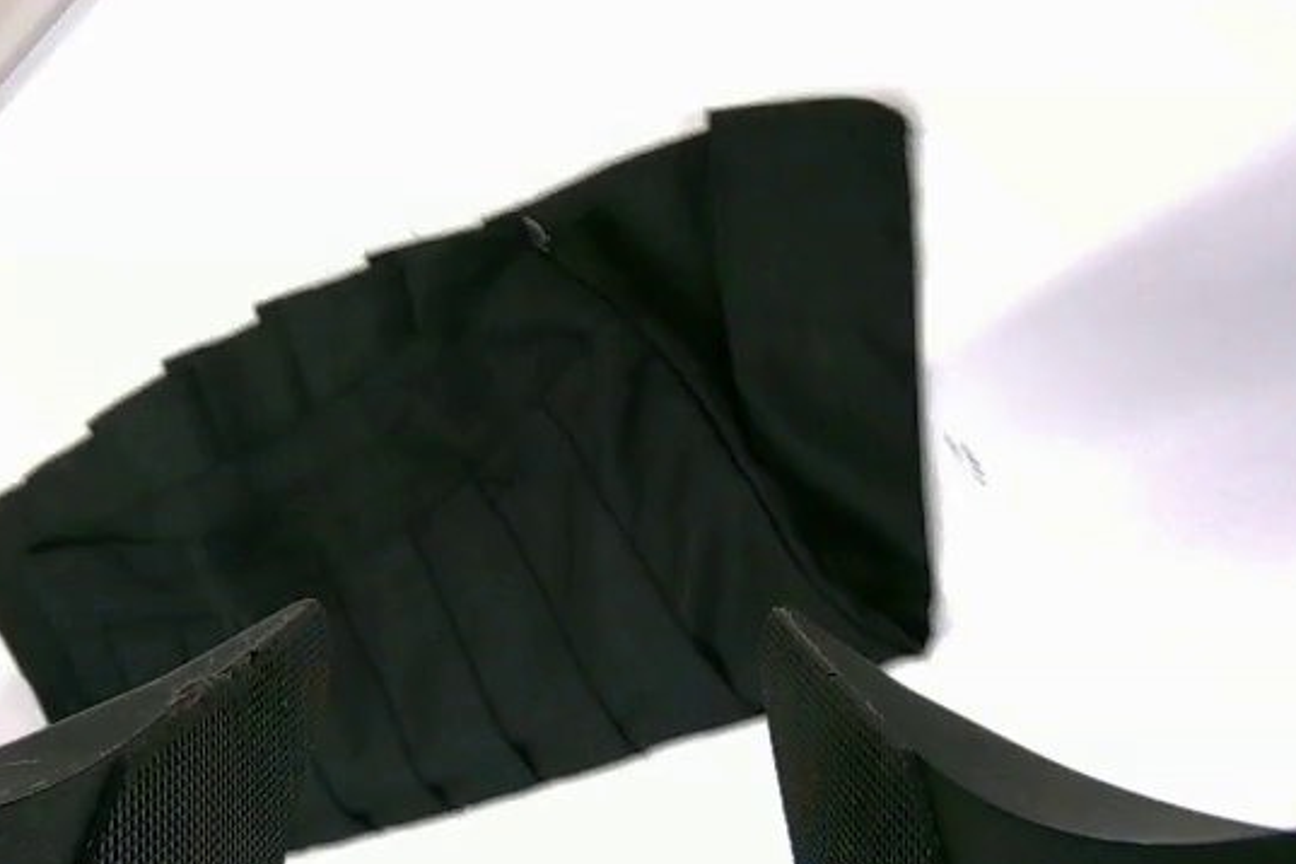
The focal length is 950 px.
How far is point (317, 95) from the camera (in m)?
0.385
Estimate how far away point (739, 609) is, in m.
0.327
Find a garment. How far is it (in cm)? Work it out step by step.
Location: (597, 425)
Opposite edges: (395, 250), (602, 762)
Apparent span = sqrt((602 - 395)**2 + (762 - 250)**2) = 552 px
True span ~ 21.5 cm
Distance = focal length * true span / apparent span = 950 * 21.5 / 552 = 37.0 cm
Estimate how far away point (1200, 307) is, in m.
0.279
